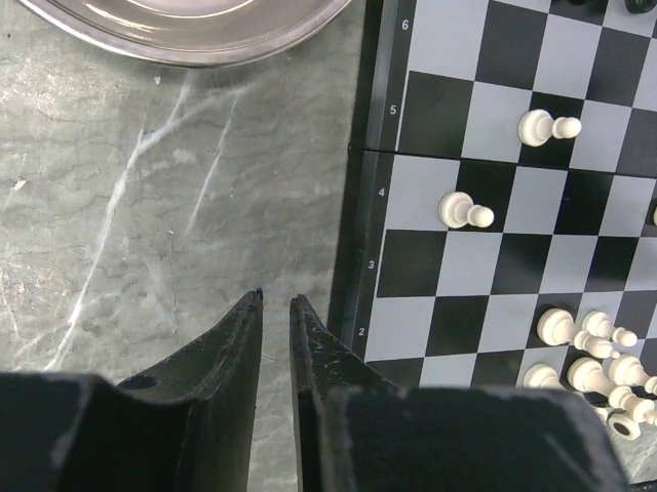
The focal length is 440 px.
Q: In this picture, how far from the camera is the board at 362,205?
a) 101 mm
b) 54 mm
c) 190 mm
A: c
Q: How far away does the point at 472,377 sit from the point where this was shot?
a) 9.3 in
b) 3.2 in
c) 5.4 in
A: a
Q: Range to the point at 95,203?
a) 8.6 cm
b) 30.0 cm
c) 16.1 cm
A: c
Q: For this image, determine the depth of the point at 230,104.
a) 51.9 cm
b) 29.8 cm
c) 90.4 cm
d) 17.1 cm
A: d
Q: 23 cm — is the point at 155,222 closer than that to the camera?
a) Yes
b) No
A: a
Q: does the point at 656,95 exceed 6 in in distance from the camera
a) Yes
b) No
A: a
